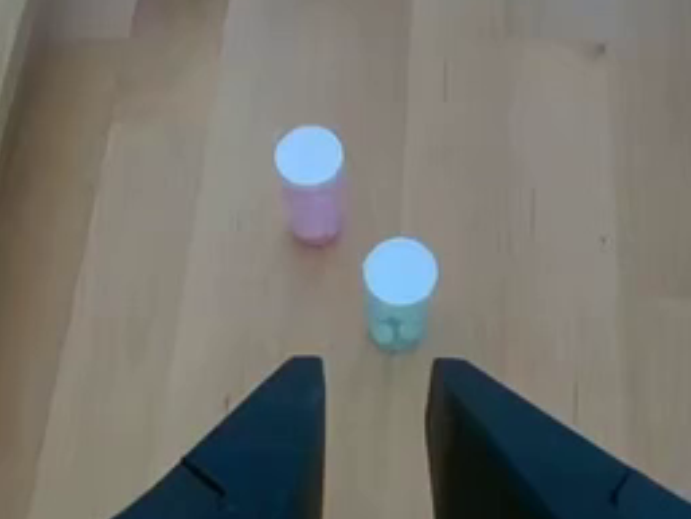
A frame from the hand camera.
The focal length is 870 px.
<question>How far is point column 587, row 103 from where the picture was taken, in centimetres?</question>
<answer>41.5 cm, roughly.</answer>
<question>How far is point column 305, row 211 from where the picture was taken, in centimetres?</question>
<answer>35.5 cm, roughly.</answer>
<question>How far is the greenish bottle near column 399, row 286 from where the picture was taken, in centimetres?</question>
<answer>31.6 cm, roughly.</answer>
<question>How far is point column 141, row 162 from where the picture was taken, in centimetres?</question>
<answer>40.7 cm, roughly.</answer>
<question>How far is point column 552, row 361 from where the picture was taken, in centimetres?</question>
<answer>36.7 cm, roughly.</answer>
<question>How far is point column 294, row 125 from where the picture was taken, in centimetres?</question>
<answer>41.4 cm, roughly.</answer>
